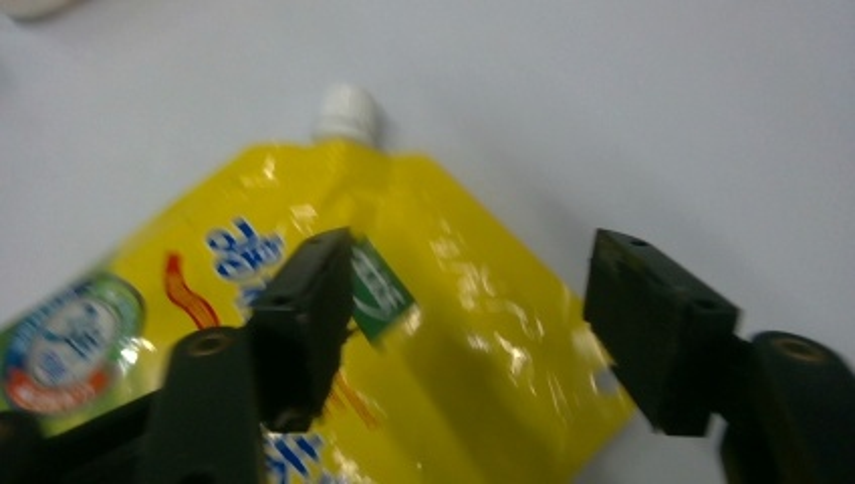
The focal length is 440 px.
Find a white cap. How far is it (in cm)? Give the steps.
Pixel: (347, 117)
Edges: (322, 111), (378, 117)
Apparent size = sqrt((378 - 322)**2 + (117 - 111)**2) = 56 px
Real size ~ 2.0 cm
Distance from the camera = focal length * real size / apparent size = 440 * 2.0 / 56 = 15.7 cm
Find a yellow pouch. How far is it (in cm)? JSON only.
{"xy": [466, 402], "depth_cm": 12.6}
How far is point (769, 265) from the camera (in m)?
0.147
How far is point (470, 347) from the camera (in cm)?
12.9
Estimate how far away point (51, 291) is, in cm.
15.7
